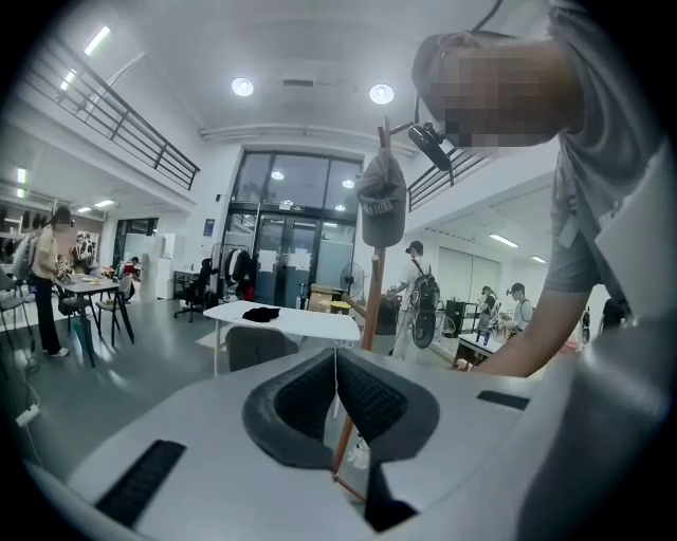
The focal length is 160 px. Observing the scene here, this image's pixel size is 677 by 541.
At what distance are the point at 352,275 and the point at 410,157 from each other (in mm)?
3911

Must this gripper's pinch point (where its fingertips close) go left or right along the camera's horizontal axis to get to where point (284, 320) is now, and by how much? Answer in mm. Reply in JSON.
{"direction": "left", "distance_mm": 400}

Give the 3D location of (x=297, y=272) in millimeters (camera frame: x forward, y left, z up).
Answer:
(4016, 908, -33)

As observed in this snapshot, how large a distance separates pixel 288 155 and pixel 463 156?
4377mm

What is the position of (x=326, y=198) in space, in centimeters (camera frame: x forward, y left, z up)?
(407.1, 18.7, 196.4)

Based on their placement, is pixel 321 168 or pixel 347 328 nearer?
pixel 347 328

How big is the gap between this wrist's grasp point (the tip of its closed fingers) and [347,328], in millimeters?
1195

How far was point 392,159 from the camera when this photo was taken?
373mm

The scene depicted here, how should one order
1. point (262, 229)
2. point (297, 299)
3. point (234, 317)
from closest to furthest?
point (234, 317) → point (297, 299) → point (262, 229)

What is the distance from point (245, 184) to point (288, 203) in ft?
4.805

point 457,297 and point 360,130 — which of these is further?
point 457,297

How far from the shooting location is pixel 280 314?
136.1 centimetres

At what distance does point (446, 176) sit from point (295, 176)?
370.9cm

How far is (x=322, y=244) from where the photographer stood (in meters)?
4.070

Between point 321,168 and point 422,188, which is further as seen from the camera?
point 321,168

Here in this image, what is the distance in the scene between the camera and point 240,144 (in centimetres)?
355.7

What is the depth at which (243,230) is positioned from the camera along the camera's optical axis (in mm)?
3924

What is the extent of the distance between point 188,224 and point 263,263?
2.519 metres

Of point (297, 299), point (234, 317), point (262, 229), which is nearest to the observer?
point (234, 317)

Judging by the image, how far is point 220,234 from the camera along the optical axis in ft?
12.085

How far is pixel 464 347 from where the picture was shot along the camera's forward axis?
1.728 metres

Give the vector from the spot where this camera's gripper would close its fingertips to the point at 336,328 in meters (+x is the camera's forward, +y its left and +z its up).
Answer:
(1.097, -0.020, -0.397)

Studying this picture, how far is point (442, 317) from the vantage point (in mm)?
3420

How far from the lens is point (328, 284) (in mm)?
4070

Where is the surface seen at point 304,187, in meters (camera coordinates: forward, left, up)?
(4.030, 0.795, 2.280)

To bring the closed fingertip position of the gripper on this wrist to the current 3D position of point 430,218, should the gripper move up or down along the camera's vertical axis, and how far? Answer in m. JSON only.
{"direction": "up", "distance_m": 1.104}

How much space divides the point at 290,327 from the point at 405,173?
15.932ft
